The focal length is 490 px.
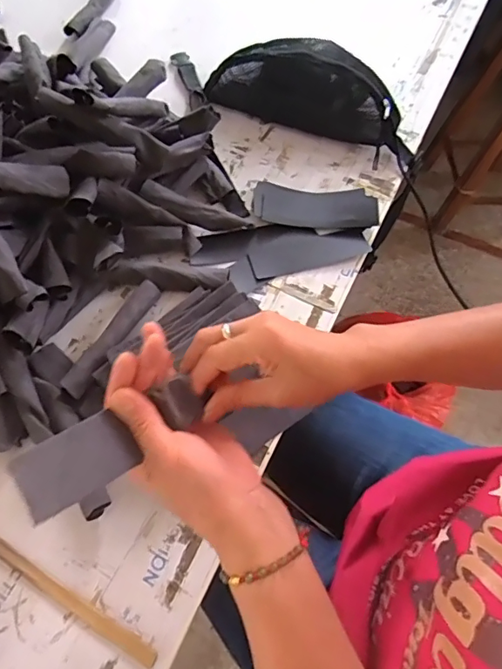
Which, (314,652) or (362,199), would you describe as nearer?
(314,652)

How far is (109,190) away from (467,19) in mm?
728

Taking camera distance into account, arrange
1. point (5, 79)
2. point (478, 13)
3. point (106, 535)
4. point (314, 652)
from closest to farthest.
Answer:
point (314, 652), point (106, 535), point (5, 79), point (478, 13)

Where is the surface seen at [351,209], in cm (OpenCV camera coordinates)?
(13.1, -16.5, 63.5)

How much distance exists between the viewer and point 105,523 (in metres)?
0.482

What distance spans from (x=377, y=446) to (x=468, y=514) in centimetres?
26.1

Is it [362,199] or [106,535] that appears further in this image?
[362,199]

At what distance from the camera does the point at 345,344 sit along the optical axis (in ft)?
1.246

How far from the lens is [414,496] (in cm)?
44.9

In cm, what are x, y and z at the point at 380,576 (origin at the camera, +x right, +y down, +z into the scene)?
(9.7, 18.1, 39.4)

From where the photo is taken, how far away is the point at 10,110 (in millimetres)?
484

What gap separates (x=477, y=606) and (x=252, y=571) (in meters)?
0.131

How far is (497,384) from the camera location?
16.35 inches

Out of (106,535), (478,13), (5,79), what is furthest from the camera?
(478,13)

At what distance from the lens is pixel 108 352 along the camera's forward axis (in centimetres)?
50.5

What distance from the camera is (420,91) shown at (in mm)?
746

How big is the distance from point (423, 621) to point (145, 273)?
0.419 m

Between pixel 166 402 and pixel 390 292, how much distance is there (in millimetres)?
1247

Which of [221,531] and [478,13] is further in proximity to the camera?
[478,13]

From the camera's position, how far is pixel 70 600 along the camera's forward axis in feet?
1.494

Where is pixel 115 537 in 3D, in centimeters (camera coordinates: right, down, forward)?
(-13.0, 19.1, 47.8)

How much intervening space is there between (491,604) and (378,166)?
558 millimetres

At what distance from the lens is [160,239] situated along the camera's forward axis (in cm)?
58.2
